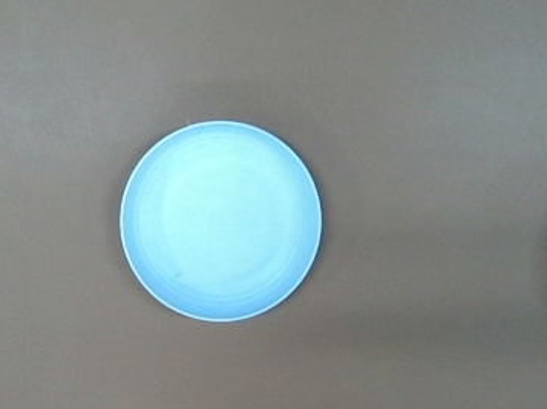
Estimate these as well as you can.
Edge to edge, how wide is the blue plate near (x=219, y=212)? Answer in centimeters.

Somewhere near 19.8 centimeters.

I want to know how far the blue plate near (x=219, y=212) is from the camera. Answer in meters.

Looks like 0.608 meters.

